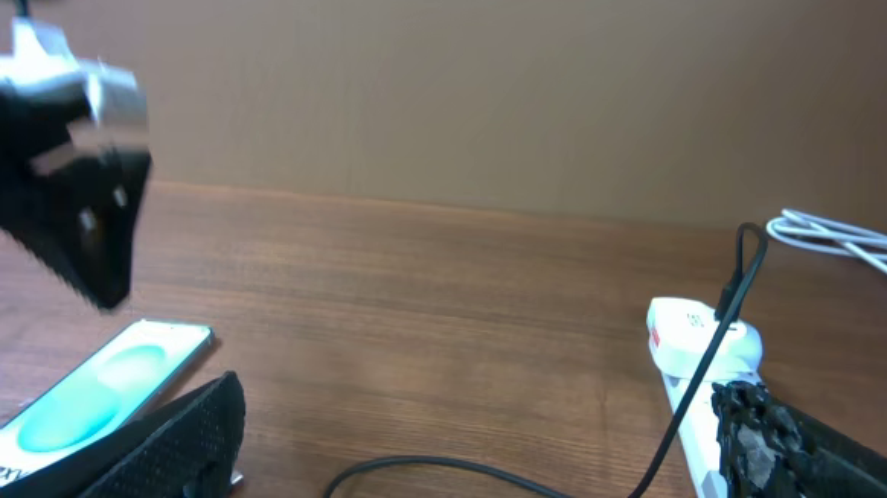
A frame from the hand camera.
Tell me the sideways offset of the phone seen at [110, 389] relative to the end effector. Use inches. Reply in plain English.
The horizontal offset in the image from the tool tip to the phone seen at [110, 389] is 9.8 in to the left.
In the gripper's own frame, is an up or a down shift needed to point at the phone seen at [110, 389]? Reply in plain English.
For pointing at the phone seen at [110, 389], the required vertical shift in the gripper frame is down.
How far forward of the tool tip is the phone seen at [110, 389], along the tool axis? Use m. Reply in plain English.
The forward distance from the fingertips along the approach axis to the phone seen at [110, 389] is 0.176 m.
